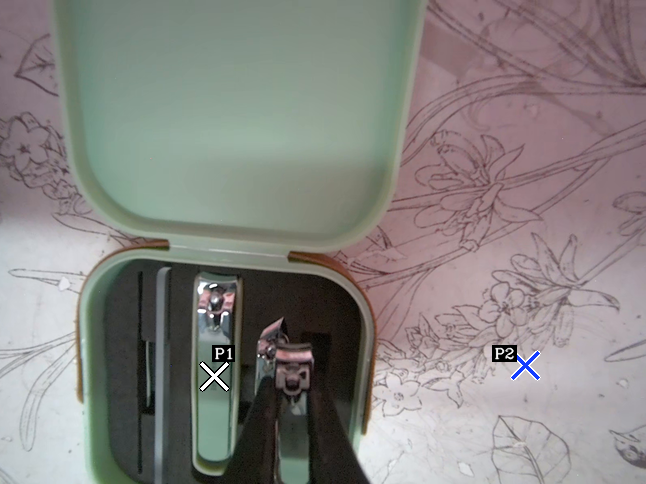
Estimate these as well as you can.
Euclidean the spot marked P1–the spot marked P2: 13.2 cm
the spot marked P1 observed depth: 10.3 cm
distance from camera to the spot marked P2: 13.0 cm
